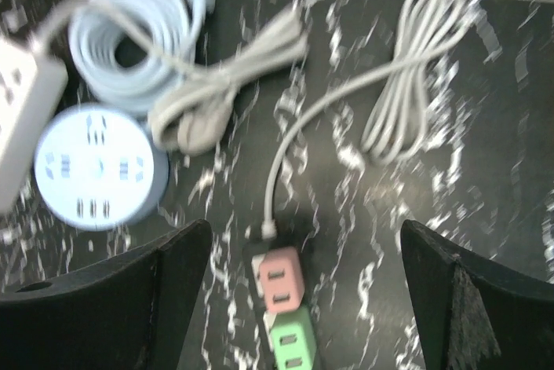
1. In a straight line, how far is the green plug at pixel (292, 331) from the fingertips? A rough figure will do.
Approx. 5 in.
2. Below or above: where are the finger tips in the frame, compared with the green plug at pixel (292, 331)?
Above.
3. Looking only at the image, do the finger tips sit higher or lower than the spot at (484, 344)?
Higher.
